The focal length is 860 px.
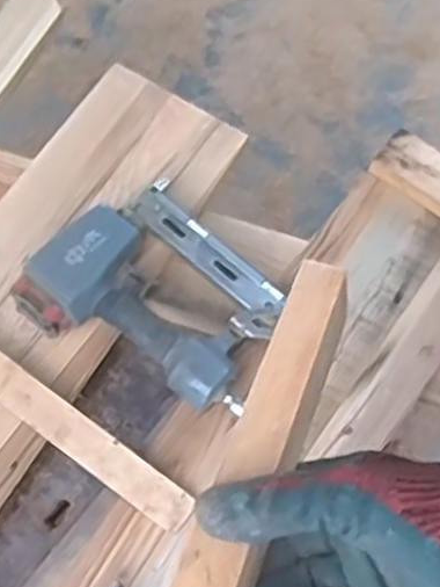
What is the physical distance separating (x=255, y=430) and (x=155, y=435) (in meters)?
0.546

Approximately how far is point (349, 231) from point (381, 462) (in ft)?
2.107

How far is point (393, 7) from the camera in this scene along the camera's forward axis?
178.3 centimetres

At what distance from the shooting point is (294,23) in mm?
1777

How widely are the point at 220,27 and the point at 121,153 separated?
81.9 cm

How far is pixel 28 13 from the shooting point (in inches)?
43.63

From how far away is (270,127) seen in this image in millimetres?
1736

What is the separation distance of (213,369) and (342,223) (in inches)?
9.99

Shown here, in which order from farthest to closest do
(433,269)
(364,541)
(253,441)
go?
(433,269) > (253,441) > (364,541)

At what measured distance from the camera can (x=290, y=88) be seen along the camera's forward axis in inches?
68.76

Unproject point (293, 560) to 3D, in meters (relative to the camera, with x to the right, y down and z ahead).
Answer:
(0.039, 0.142, 0.447)

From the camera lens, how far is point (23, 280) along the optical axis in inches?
35.80

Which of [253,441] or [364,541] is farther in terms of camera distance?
[253,441]

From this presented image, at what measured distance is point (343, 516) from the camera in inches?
14.61

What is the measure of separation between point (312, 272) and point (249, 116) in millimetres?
1337

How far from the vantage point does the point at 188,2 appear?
5.913ft

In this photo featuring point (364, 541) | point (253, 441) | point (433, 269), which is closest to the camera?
point (364, 541)

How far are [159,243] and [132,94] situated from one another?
195mm

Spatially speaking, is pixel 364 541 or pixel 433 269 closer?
pixel 364 541

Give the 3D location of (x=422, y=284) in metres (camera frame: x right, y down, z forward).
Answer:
(0.226, -0.008, 0.973)

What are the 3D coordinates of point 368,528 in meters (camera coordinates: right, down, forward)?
(0.065, 0.102, 0.367)

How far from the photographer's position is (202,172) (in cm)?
104.7
